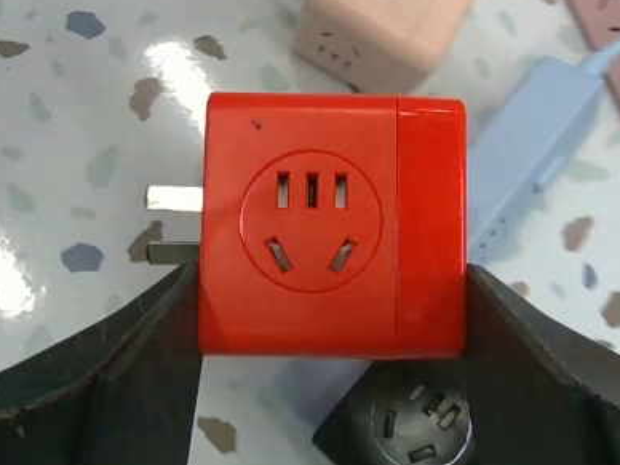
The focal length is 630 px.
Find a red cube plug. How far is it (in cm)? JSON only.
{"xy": [334, 203], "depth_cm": 13.6}
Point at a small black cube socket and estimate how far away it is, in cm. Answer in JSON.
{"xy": [395, 435], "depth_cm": 20.7}
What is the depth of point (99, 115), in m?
0.263
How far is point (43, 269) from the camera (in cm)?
24.9
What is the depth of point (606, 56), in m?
0.267
